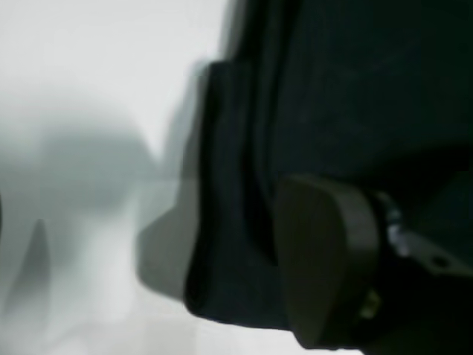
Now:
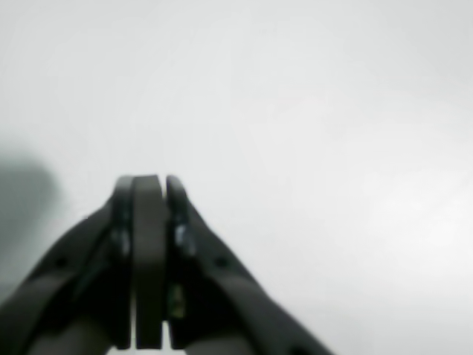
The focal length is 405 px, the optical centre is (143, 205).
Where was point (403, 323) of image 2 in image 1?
out of view
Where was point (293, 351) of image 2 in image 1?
on the gripper
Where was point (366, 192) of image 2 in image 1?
hidden
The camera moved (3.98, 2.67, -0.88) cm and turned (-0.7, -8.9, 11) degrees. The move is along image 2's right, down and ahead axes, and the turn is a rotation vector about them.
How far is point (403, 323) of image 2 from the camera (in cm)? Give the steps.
In image 1: out of view, so can't triangulate
Estimated depth ≈ 17.8 cm
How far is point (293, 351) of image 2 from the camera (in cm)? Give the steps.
In image 1: it moves with the camera, so can't triangulate
Estimated depth ≈ 6.4 cm
